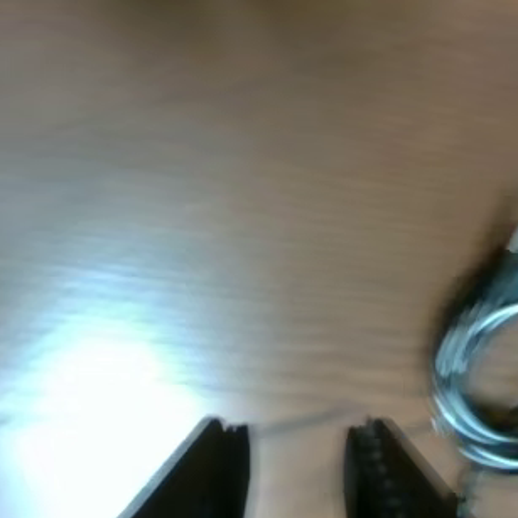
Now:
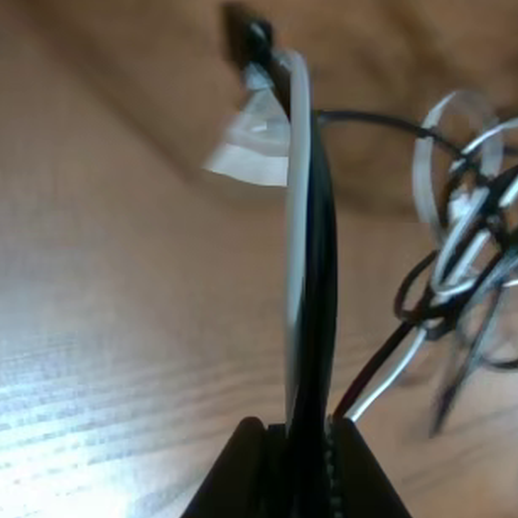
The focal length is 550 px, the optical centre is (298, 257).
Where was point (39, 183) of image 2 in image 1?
[172, 71]
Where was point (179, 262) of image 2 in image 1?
[294, 201]
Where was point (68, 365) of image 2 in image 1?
[150, 275]
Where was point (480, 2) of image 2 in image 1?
out of view
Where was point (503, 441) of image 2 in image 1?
out of view
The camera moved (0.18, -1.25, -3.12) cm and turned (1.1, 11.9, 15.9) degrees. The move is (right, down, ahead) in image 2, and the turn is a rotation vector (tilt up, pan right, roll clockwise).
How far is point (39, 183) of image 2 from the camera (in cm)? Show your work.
In image 1: (172, 71)
Lens distortion: small
Without the rotation = (172, 71) rotated by (-1.1, -11.9, -15.9) degrees = (-4, 129)
Parallax in y = 129 - 183 = -54 px
Pixels from centre = 129 - 257 = -128 px
Depth = (focal length * move down - pixels from centre * move ahead) / parallax = (550 * (-1.25) - (-128) * (-3.12)) / (-54) = (-687.5 - 399.36) / (-54) = -1086.86 / (-54) = 20.1 cm
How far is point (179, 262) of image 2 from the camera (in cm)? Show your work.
In image 1: (294, 201)
Lens distortion: small
Without the rotation = (294, 201) rotated by (-1.1, -11.9, -15.9) degrees = (165, 230)
Parallax in y = 230 - 262 = -32 px
Pixels from centre = 230 - 257 = -27 px
Depth = (focal length * move down - pixels from centre * move ahead) / parallax = (550 * (-1.25) - (-27) * (-3.12)) / (-32) = (-687.5 - 84.24) / (-32) = -771.74 / (-32) = 24.1 cm
